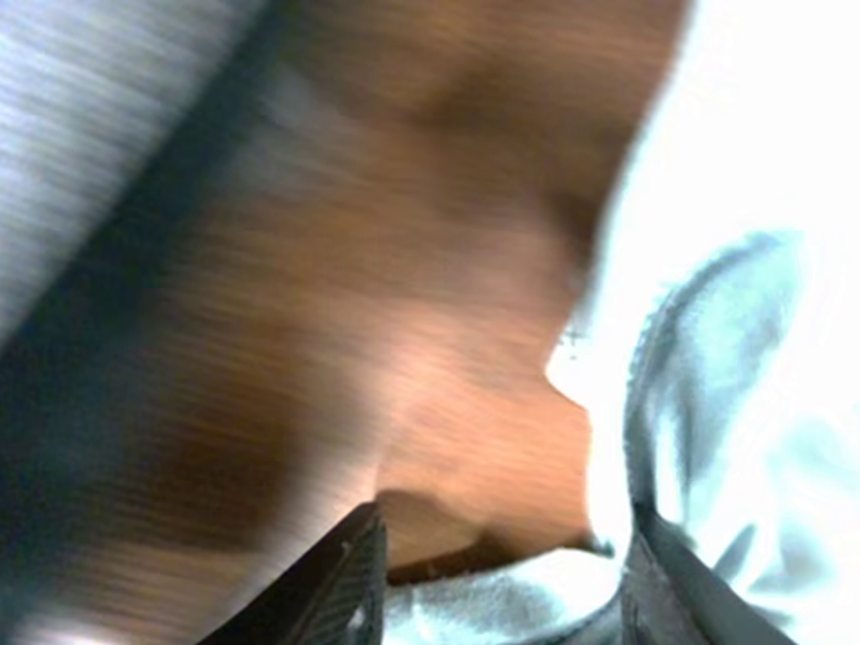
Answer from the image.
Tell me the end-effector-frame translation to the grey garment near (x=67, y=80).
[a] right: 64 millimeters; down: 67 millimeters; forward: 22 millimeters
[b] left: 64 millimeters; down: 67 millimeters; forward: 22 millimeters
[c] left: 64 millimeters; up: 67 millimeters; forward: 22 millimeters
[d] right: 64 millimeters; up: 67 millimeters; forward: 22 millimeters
c
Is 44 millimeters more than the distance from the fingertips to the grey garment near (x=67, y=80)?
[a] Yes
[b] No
b
